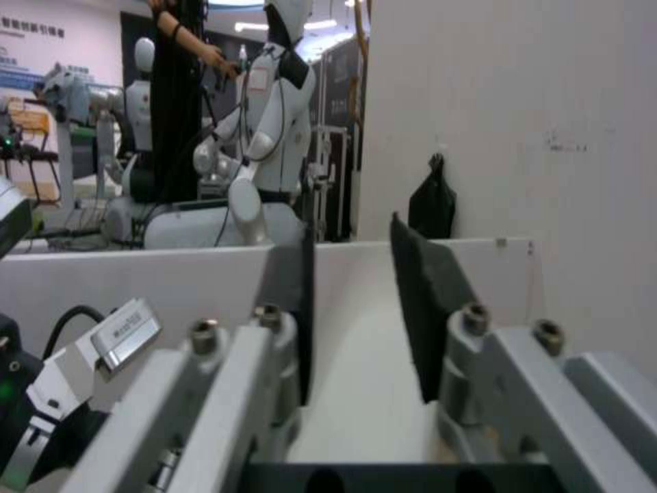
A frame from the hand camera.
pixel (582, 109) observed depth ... 1037 millimetres
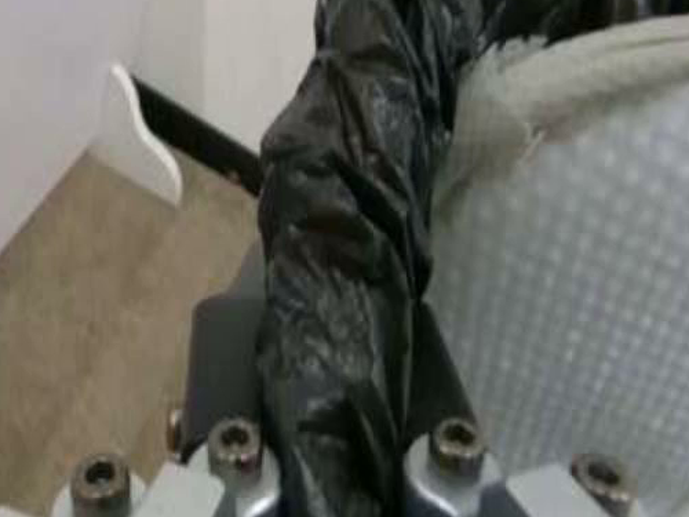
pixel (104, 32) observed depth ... 801 millimetres
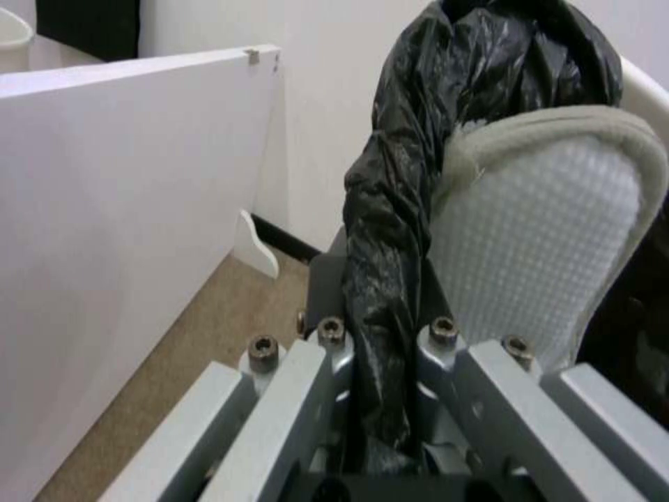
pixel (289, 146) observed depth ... 929 millimetres
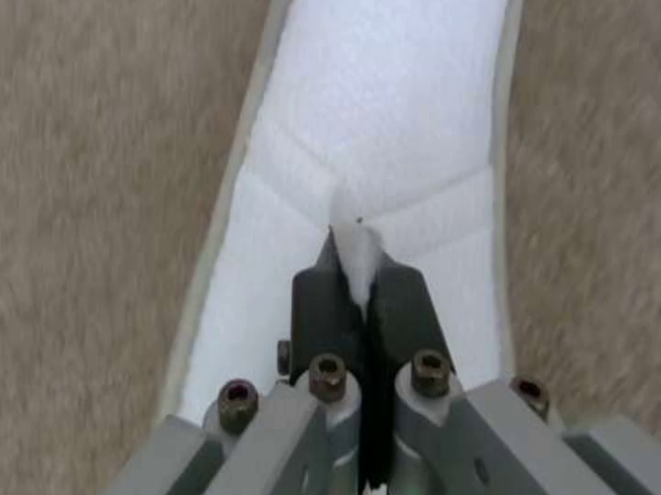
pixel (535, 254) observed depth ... 161 millimetres
